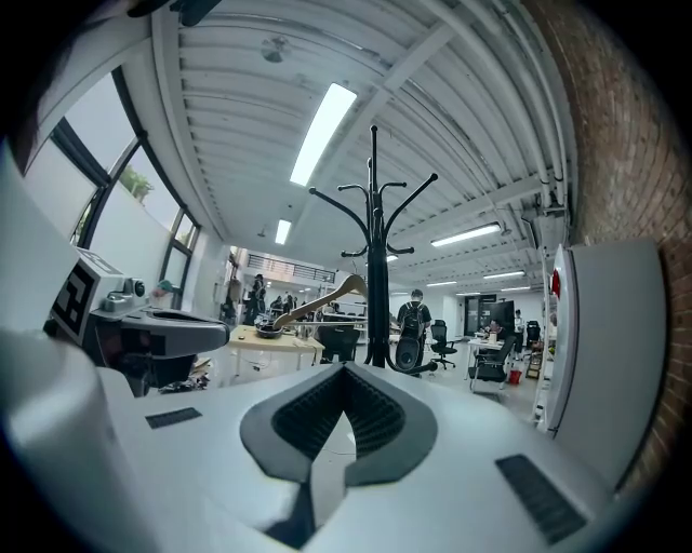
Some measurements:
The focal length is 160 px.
Operator: i need the depth for the surface at <208, 309>
1) 10.2 feet 2) 3.1 feet 3) 5.6 feet
Robot: 1
Operator: Tell me the distance from the camera to the surface at <343, 199>.
1) 14.0 feet 2) 8.0 feet
Robot: 2
Operator: Depth of the surface at <269, 223> from the viewer?
1) 5.8 feet 2) 10.8 feet
Robot: 2
Operator: Seen from the camera, which is farther off, the surface at <437, 288> or the surface at <237, 158>?
1) the surface at <237, 158> 2) the surface at <437, 288>
Robot: 2
Operator: In this picture, how far from the camera is the surface at <255, 240>?
1) 48.4 feet 2) 13.3 feet 3) 25.4 feet
Robot: 2
Operator: What's the depth of the surface at <344, 137> in this frame?
1) 4.1 feet 2) 2.6 feet 3) 1.6 feet
Robot: 1
Operator: How far is the surface at <237, 158> away from the surface at <343, 199>?
1) 5.4 feet 2) 11.3 feet 3) 23.8 feet 4) 2.6 feet
Robot: 1
